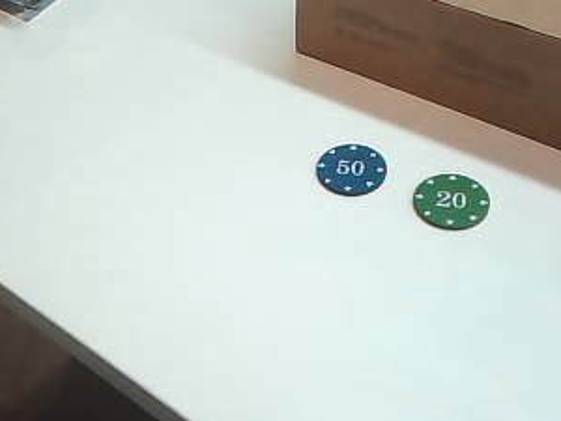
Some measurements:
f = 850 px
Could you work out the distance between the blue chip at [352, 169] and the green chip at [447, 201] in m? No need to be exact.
0.05 m

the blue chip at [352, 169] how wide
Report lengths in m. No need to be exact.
0.04 m

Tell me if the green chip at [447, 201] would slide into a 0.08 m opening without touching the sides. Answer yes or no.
Yes

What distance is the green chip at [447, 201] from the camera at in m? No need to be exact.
0.45 m

